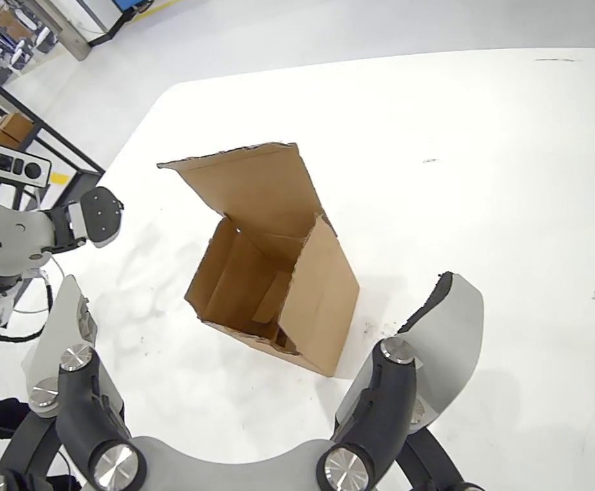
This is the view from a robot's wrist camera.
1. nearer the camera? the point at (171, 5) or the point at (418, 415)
point at (418, 415)
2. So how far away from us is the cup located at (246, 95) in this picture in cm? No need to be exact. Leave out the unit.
can't see any cup
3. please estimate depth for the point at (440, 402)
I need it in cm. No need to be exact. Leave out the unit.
8
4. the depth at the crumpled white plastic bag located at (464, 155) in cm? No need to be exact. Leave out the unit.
not in frame
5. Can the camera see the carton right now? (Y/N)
Y
